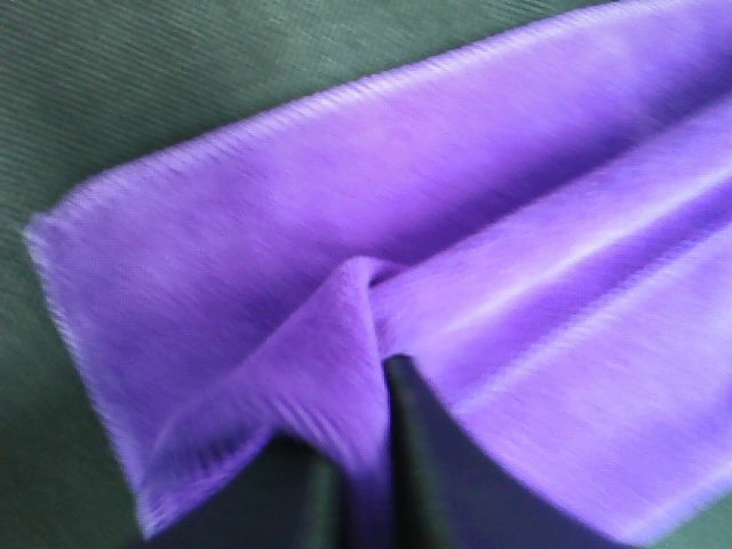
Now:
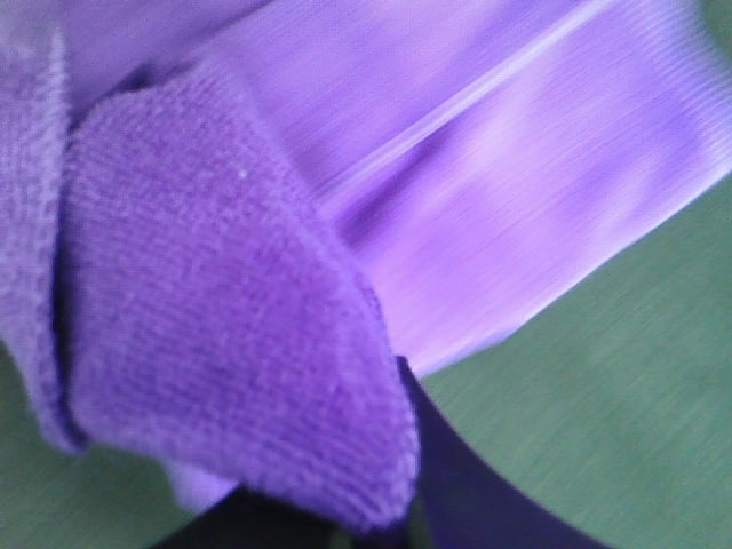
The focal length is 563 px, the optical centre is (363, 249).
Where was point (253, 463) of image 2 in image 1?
moved
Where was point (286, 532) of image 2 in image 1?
on the gripper
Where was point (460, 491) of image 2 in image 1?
on the gripper
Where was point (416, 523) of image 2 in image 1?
on the gripper
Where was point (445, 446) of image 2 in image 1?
on the gripper
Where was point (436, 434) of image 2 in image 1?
on the gripper
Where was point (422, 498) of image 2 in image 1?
on the gripper
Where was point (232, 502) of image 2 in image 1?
on the gripper
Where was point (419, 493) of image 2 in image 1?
on the gripper
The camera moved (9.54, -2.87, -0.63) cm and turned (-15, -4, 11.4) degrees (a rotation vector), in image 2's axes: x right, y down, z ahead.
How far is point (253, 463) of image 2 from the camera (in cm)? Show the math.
Match in image 1: it moved, so can't triangulate
Depth by eye ≈ 7.0 cm
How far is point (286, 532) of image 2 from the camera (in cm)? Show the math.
Match in image 1: it moves with the camera, so can't triangulate
Depth by eye ≈ 6.1 cm
